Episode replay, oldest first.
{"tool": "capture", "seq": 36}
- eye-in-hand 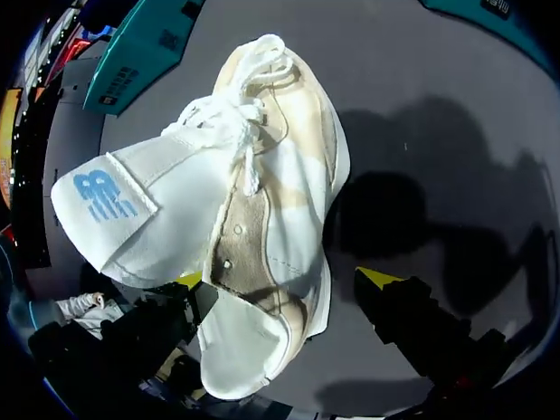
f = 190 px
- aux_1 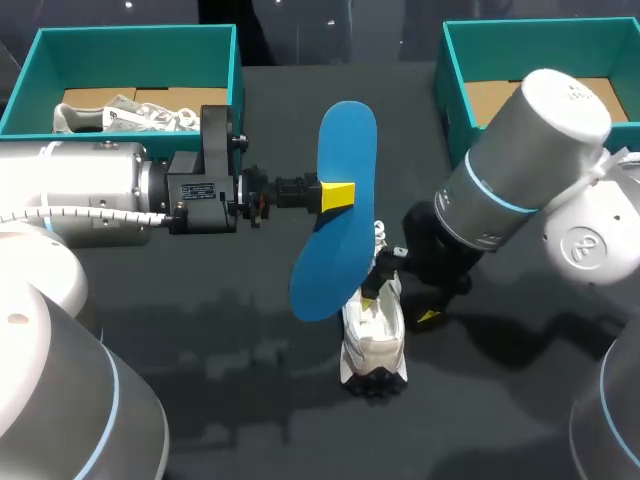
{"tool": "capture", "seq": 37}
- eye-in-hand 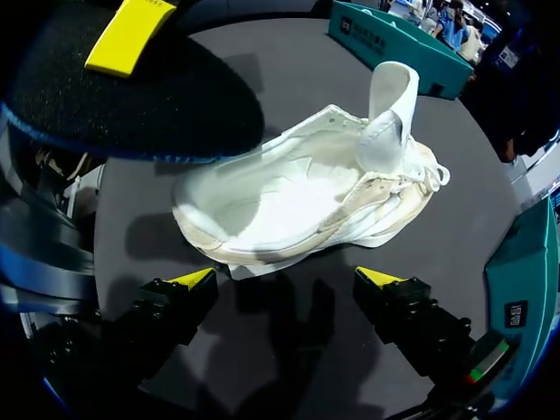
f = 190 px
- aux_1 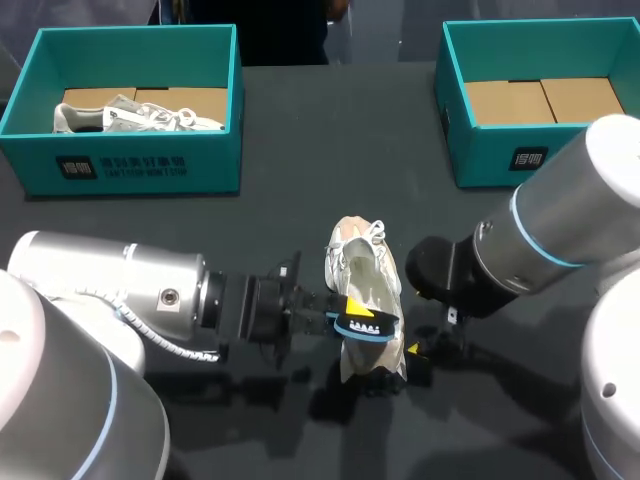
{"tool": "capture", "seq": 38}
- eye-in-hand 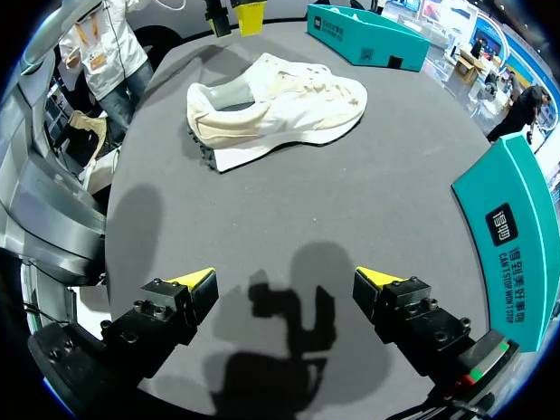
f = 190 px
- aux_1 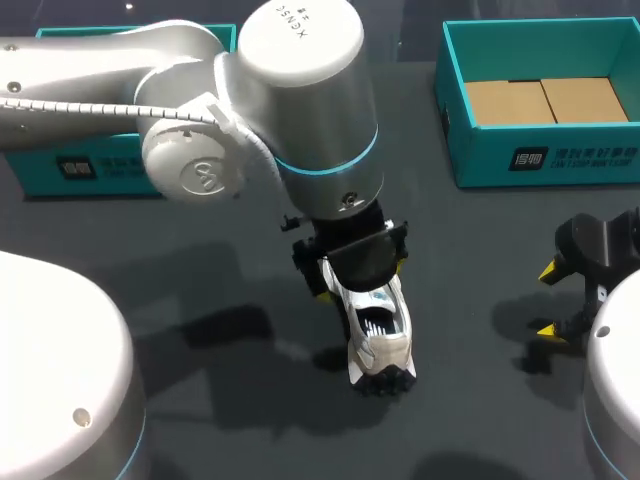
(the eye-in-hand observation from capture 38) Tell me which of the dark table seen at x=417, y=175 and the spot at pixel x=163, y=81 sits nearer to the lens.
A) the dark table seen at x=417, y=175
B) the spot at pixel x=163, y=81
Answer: A) the dark table seen at x=417, y=175
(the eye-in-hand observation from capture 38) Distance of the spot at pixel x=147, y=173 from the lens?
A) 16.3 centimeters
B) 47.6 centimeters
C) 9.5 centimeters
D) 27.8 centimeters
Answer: D) 27.8 centimeters
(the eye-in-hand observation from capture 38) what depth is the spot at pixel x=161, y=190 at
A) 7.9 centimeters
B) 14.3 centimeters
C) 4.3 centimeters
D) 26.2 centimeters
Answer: D) 26.2 centimeters
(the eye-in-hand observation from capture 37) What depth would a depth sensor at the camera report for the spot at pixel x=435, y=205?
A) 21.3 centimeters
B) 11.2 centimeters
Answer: A) 21.3 centimeters
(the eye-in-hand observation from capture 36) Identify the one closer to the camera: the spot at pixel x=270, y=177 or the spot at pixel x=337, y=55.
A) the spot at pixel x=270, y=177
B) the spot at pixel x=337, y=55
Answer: A) the spot at pixel x=270, y=177
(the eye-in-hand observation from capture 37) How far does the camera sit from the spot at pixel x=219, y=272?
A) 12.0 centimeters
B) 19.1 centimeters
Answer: B) 19.1 centimeters
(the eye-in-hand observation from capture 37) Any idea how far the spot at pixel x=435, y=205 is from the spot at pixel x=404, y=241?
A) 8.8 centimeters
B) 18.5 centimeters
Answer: A) 8.8 centimeters
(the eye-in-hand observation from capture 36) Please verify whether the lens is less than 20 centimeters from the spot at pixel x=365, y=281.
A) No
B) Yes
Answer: B) Yes
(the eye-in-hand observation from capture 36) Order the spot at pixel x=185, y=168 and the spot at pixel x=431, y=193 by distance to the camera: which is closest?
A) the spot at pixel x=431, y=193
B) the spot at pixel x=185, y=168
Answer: B) the spot at pixel x=185, y=168
